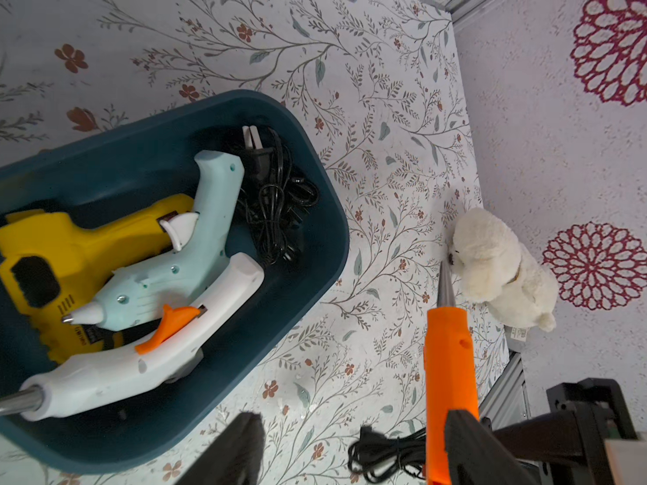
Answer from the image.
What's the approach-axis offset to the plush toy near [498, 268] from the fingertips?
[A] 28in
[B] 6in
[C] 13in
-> C
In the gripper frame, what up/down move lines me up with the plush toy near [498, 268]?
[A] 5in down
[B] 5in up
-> A
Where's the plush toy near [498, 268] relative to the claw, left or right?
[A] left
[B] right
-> B
